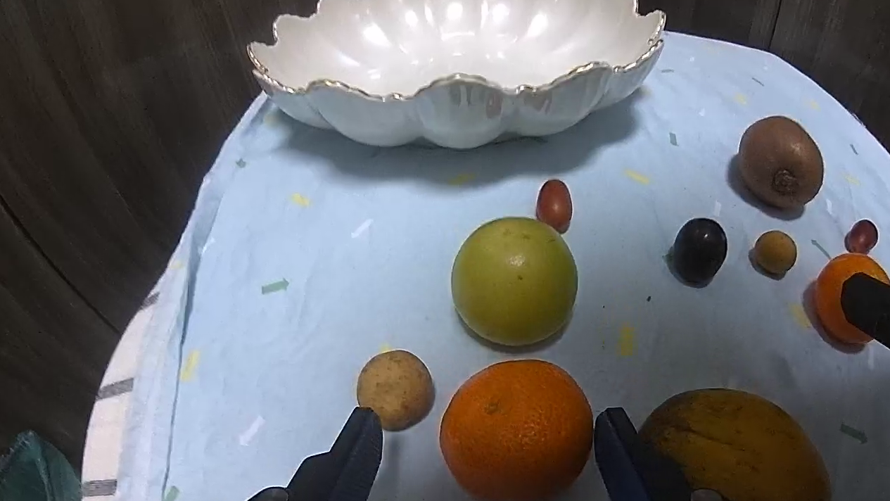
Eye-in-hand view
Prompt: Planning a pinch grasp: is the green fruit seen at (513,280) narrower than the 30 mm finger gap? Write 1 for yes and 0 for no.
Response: 0

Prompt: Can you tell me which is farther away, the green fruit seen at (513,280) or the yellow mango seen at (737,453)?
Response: the green fruit

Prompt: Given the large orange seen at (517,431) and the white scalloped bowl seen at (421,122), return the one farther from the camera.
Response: the white scalloped bowl

